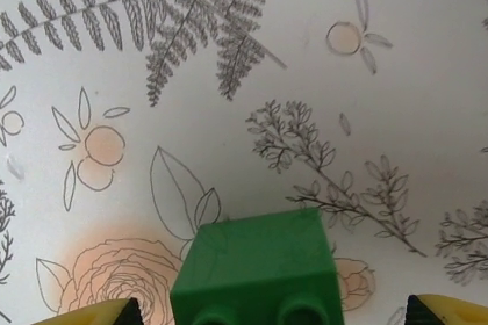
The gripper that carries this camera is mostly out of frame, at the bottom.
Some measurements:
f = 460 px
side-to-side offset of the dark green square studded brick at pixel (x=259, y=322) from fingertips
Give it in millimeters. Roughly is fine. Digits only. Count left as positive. 3
